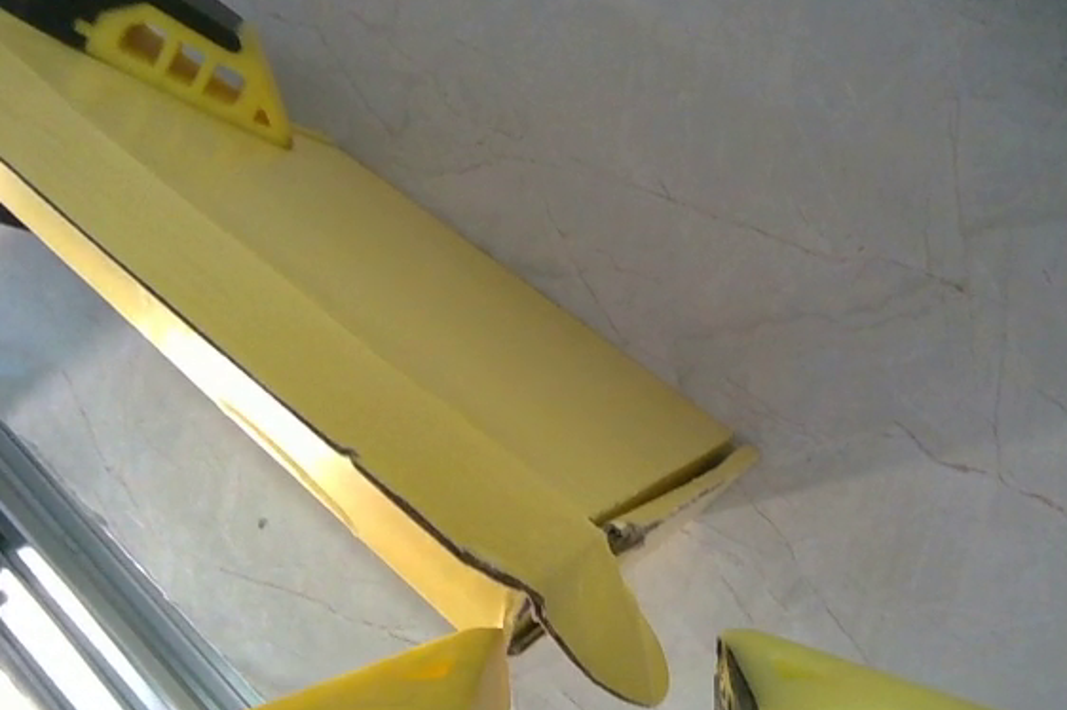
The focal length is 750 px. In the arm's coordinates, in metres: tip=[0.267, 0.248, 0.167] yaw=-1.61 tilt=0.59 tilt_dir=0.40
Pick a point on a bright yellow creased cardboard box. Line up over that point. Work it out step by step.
Bright yellow creased cardboard box: pixel (507, 504)
Going straight down, the gripper lands at: (741, 525)
Gap right in the picture ≈ -0.020 m
Gap up in the picture ≈ 0.019 m
Picture right, in the arm's axes = (cos(yaw), sin(yaw)) = (cos(-1.61), sin(-1.61)) = (-0.039, -0.999)
Picture up, in the arm's axes = (-sin(yaw), cos(yaw)) = (0.999, -0.039)
Move = gap right · picture right + gap up · picture up = -0.020 · (-0.039, -0.999) + 0.019 · (0.999, -0.039) = (0.020, 0.019) m
Goal = tip + move = (0.267, 0.248) + (0.020, 0.019) = (0.287, 0.267) m
Distance to move = √(0.020² + 0.019²) = 0.028 m
Lined up already (within 0.02 m)? 0.028 ≥ 0.02, so no
